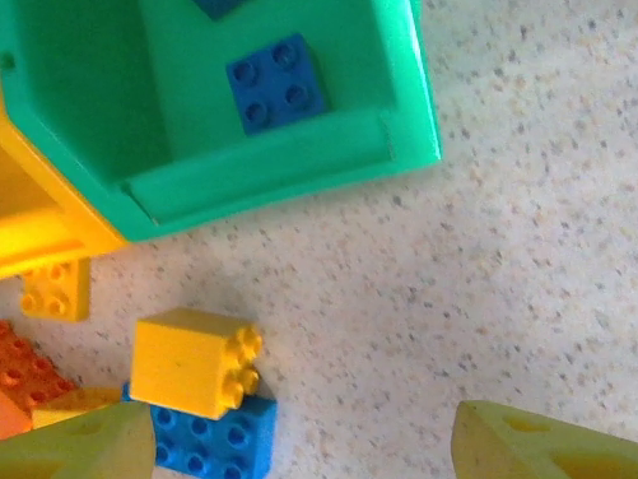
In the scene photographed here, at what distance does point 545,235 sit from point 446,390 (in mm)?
68

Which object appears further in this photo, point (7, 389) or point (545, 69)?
point (7, 389)

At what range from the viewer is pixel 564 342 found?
18.1 centimetres

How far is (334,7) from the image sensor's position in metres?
0.20

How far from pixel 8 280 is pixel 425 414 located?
0.21 m

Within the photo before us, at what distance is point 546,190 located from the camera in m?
0.18

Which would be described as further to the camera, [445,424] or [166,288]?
[166,288]

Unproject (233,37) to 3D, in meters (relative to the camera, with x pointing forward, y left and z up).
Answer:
(0.207, 0.036, 0.085)

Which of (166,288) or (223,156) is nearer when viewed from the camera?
(223,156)

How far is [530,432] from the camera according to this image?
0.08 meters

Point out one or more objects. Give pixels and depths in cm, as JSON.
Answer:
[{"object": "green bin", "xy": [401, 46], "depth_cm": 13.1}, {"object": "table", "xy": [548, 263], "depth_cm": 18.2}]

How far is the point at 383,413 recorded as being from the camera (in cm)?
19.8

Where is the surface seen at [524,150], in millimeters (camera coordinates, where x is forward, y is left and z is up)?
(183, -74, 32)

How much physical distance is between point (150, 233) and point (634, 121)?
0.576ft

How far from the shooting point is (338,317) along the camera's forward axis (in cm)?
20.2

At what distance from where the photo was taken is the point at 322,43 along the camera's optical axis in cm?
19.8

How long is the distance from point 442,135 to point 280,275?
3.33 inches

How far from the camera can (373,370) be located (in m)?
0.20
